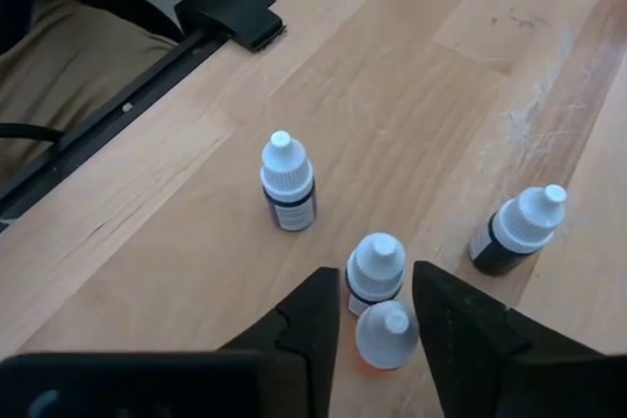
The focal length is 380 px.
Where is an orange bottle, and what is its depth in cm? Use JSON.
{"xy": [382, 334], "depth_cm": 9.9}
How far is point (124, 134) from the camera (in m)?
0.173
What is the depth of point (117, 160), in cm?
16.6
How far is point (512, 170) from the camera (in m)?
0.169
